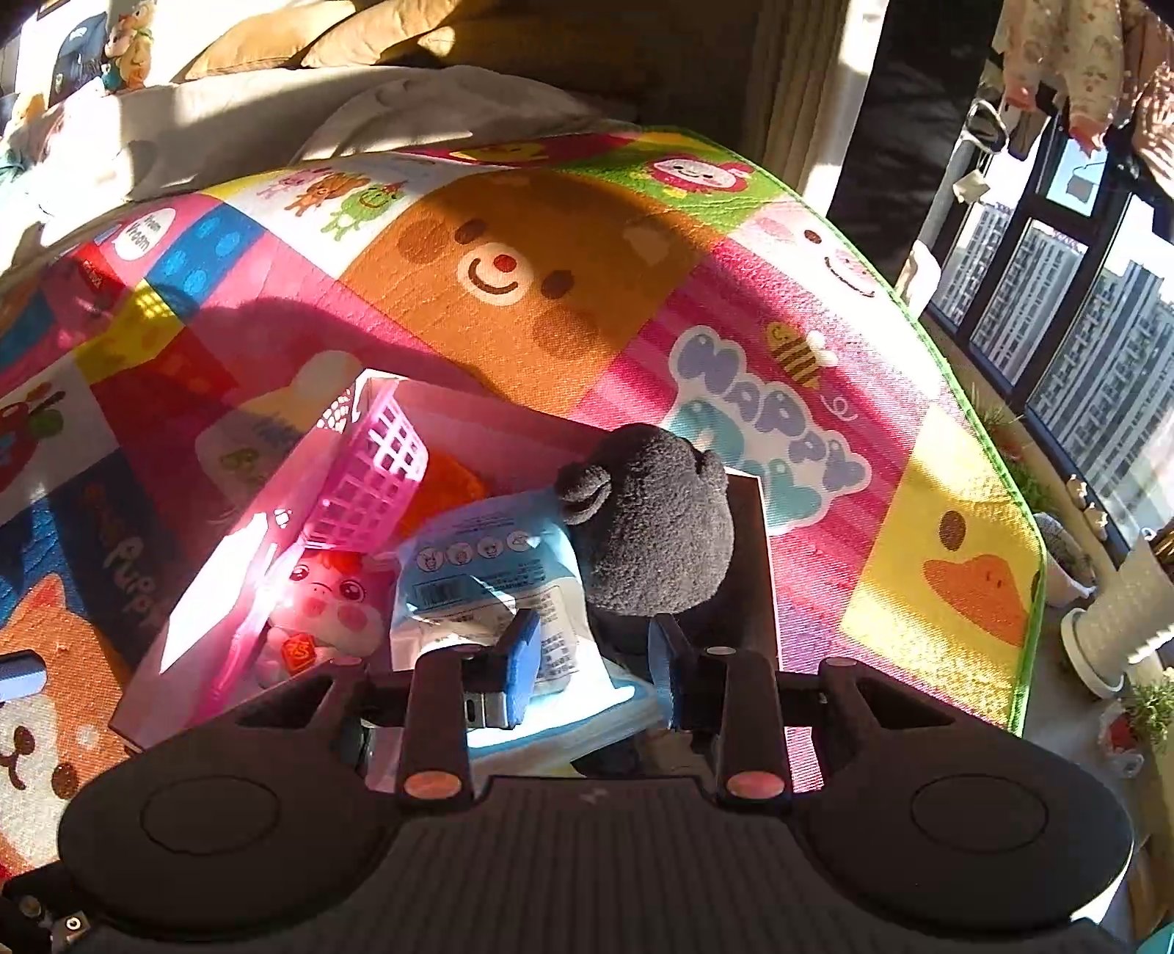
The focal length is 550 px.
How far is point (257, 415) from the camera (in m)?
0.292
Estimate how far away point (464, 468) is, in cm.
24.2
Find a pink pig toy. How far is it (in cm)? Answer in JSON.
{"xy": [332, 607], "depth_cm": 18.4}
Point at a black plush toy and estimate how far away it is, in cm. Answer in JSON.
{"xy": [646, 508], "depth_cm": 19.2}
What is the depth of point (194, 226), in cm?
33.9
